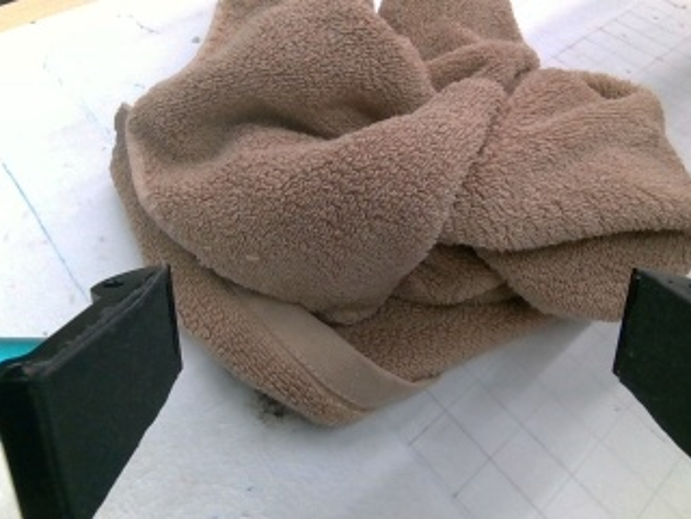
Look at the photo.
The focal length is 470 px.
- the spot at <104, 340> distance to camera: 7 centimetres
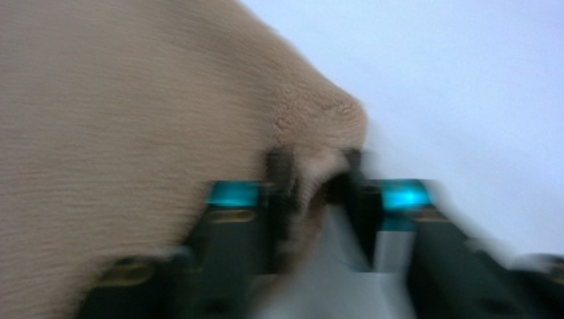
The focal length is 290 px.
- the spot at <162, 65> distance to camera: 14 centimetres
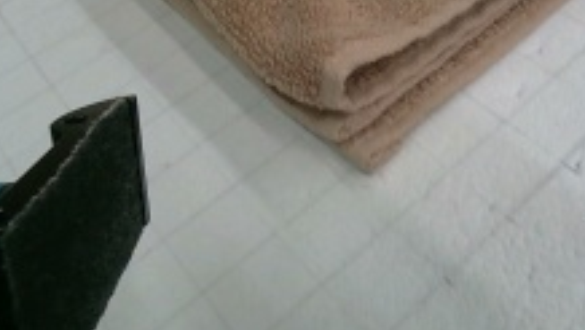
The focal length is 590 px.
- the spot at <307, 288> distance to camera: 15 centimetres
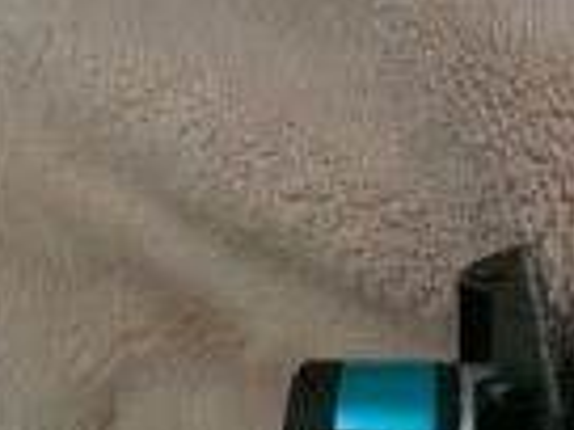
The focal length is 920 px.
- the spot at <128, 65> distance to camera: 19 centimetres
